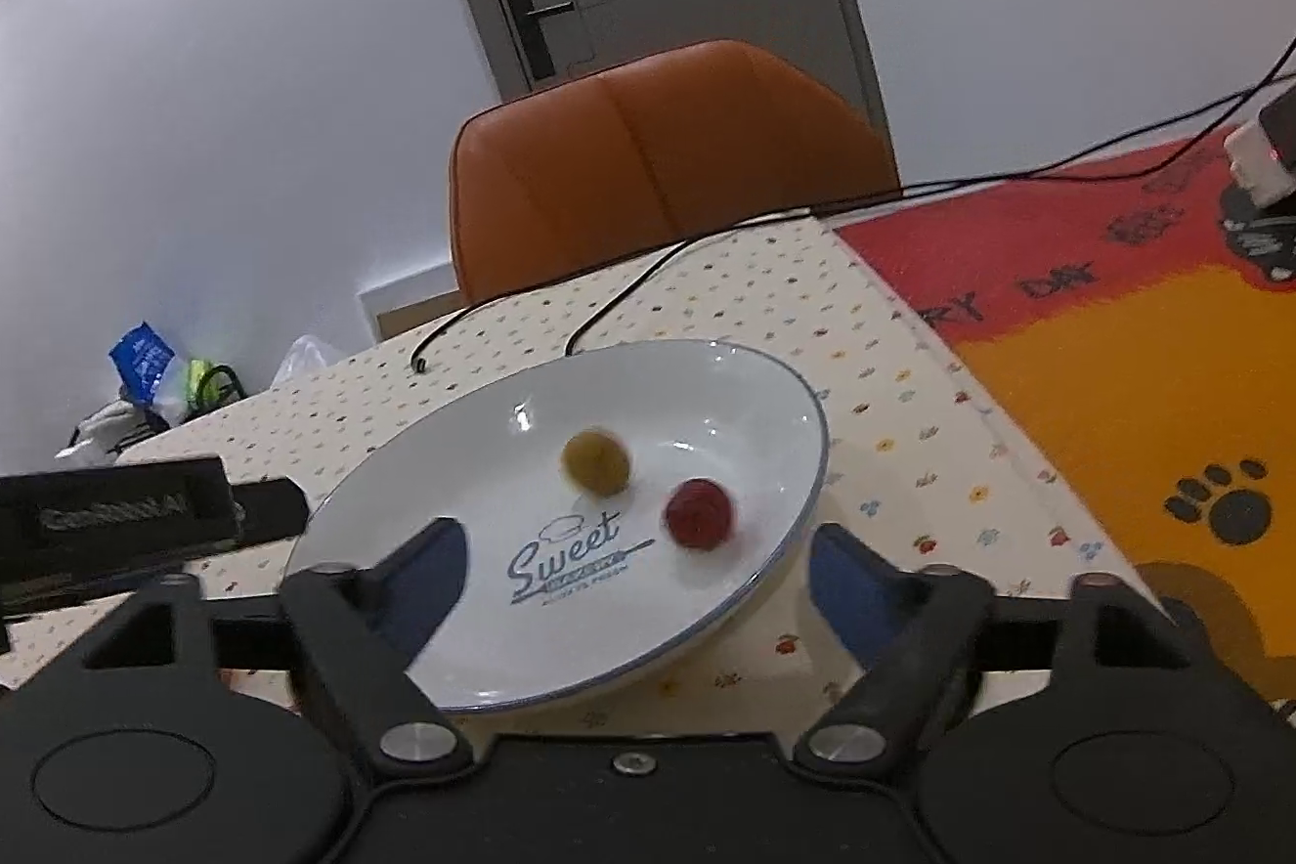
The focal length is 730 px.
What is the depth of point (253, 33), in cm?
150.4
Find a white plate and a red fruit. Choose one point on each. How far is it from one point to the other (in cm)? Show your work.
White plate: at (578, 592), depth ≈ 24.4 cm
Red fruit: at (698, 517), depth ≈ 23.7 cm
Difference across the image ≈ 5.0 cm
Depth difference = 24.4 − 23.7 = 0.7 cm
Straight-line distance = √(difference across the image² + depth difference²) = √(5.0² + 0.7²) = 5.0 cm
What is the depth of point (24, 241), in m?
1.640
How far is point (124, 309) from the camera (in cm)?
175.1
